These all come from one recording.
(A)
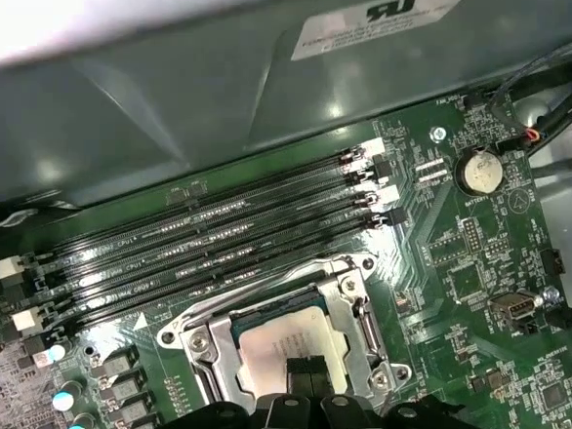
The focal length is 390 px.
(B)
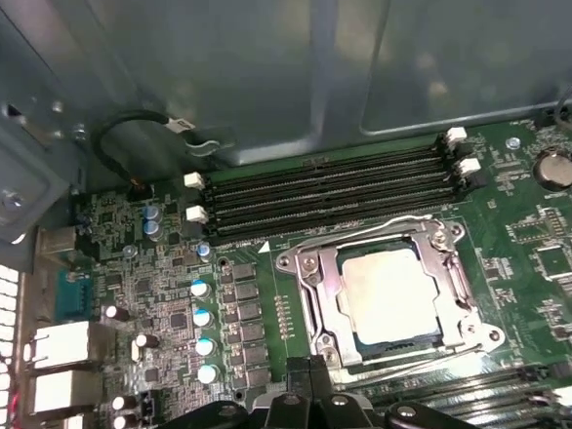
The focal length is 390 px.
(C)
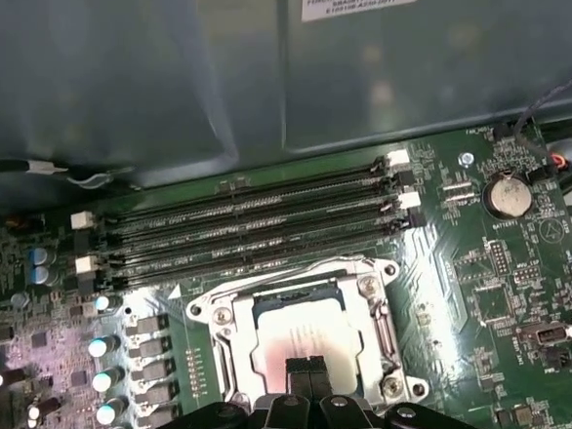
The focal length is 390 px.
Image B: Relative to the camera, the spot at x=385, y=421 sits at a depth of 11 cm.
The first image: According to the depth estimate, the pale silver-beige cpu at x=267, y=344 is 16 cm from the camera.
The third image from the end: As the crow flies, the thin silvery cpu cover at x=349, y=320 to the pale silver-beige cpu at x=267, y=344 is 4 cm.
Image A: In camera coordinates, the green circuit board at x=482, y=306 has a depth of 19 cm.
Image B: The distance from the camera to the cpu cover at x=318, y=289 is 19 cm.
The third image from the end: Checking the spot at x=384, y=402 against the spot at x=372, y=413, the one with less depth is the spot at x=372, y=413.
